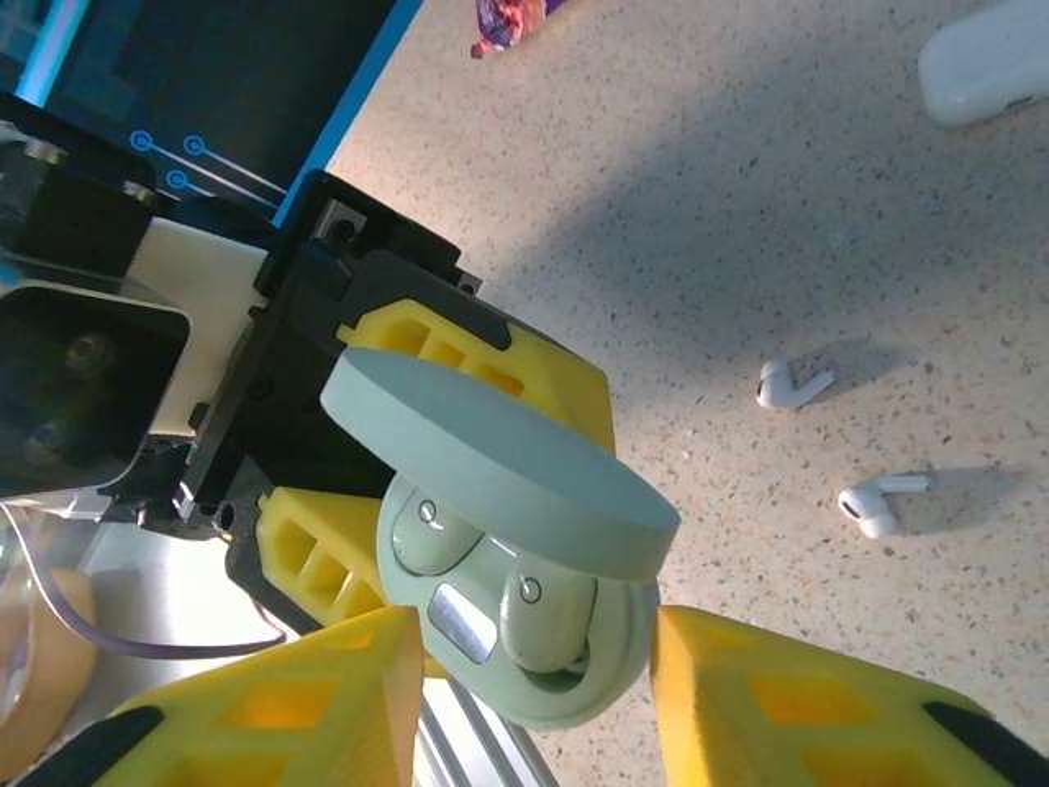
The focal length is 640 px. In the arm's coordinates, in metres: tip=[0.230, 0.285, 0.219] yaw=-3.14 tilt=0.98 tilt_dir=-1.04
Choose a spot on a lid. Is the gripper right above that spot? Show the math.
Lid: at (492, 459)
Where the gripper would land: (568, 637)
Offset right in the image ≈ 0.011 m, ignoring height (the point only appears left of the landing spot because of the viewpoint)
Offset up in the image ≈ 0.020 m
Image right, in the arm's axes = (cos(yaw), sin(yaw)) = (cos(-3.14), sin(-3.14)) = (-1.000, -0.002)
Image up, in the arm's axes = (-sin(yaw), cos(yaw)) = (0.002, -1.000)
Move = offset right × image right + offset up × image up = 0.011 × (-1.000, -0.002) + 0.020 × (0.002, -1.000) = (-0.011, -0.020) m
New position = tip + move = (0.230, 0.285) + (-0.011, -0.020) = (0.219, 0.265) m
Length of the move = √((-0.011)² + (-0.020)²) = 0.023 m
Lined up (within 0.02 m)? 0.023 ≥ 0.02, so no
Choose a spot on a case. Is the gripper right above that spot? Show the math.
Case: at (566, 689)
Where the gripper would land: (568, 637)
Offset right in the image ≈ -0.003 m
Offset up in the image ≈ -0.008 m
Image right, in the arm's axes = (cos(yaw), sin(yaw)) = (cos(-3.14), sin(-3.14)) = (-1.000, -0.002)
Image up, in the arm's axes = (-sin(yaw), cos(yaw)) = (0.002, -1.000)
Move = offset right × image right + offset up × image up = -0.003 × (-1.000, -0.002) + (-0.008) × (0.002, -1.000) = (0.003, 0.008) m
New position = tip + move = (0.230, 0.285) + (0.003, 0.008) = (0.233, 0.293) m
Length of the move = √(0.003² + 0.008²) = 0.009 m
Lined up (within 0.02 m)? 0.009 < 0.02, so yes
